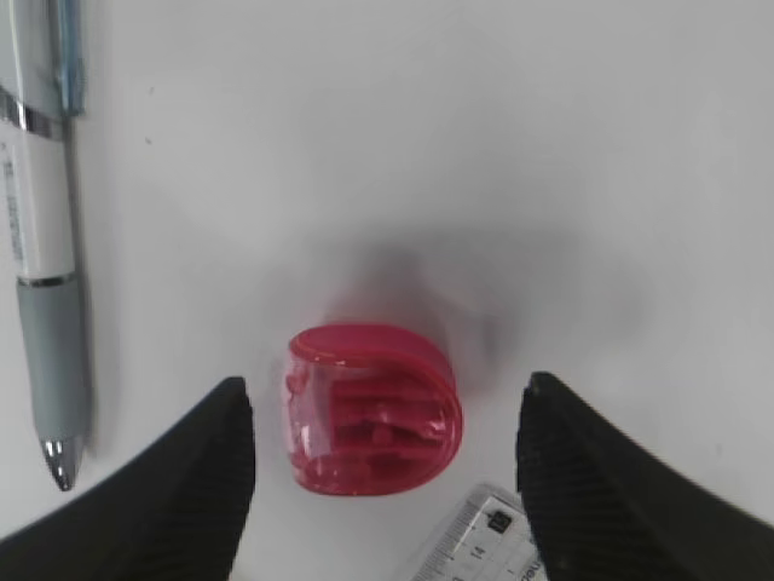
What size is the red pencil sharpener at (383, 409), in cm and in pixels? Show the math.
Real size ≈ 3.9 cm
Edges: (284, 409), (461, 409)
Size in the image = 461 − 284 = 177 px
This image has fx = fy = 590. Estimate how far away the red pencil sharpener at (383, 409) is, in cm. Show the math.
Distance from the camera = focal length × real size / size in the image = 590 × 3.9 / 177 = 13.0 cm
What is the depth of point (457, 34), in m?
0.126
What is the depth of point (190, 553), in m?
0.085
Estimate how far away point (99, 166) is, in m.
0.134
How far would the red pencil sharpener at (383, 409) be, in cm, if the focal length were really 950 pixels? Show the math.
Distance from the camera = focal length × real size / size in the image = 950 × 3.9 / 177 = 20.9 cm
